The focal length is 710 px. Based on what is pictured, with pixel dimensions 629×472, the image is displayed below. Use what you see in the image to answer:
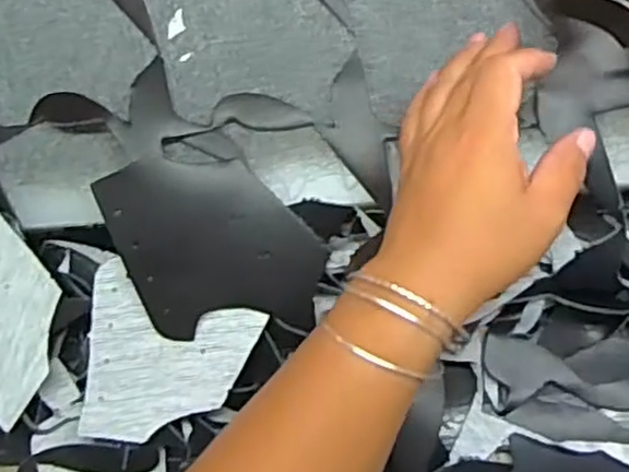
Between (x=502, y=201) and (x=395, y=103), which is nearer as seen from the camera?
(x=502, y=201)

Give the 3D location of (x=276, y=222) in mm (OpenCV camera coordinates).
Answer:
(-21, -8, 406)

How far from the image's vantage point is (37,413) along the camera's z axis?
1.422 feet

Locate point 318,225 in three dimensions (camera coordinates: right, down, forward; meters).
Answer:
(0.003, -0.006, 0.409)

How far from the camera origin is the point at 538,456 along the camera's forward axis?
0.39 metres

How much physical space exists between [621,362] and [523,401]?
6.2 centimetres

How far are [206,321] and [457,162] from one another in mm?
180

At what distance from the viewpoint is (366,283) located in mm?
333

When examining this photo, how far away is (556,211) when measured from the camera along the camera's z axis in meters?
0.33

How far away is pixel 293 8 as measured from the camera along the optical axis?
0.42 meters

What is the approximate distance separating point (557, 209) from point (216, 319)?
202mm

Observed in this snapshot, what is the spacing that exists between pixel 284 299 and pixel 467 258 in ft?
0.43

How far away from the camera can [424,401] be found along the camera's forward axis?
412mm

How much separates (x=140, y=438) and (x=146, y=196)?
0.14 meters

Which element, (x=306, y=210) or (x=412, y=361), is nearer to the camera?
(x=412, y=361)

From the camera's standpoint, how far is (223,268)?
410 mm

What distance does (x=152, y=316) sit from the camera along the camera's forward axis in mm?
419

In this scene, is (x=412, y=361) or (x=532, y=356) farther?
(x=532, y=356)

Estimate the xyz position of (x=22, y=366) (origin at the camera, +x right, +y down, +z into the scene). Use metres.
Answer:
(-0.172, 0.076, 0.431)

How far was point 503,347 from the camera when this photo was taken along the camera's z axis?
0.42 meters

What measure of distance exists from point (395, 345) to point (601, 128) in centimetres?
18.4
